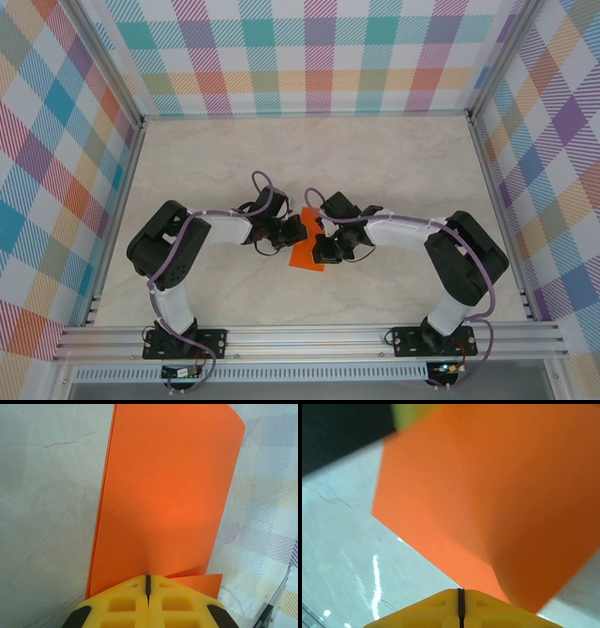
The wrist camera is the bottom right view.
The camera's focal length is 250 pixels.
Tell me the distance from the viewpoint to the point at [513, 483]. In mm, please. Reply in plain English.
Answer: That's 87mm.
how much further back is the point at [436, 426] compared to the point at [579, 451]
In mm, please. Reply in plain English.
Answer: The point at [436, 426] is farther by 24mm.
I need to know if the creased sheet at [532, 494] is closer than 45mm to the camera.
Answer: No
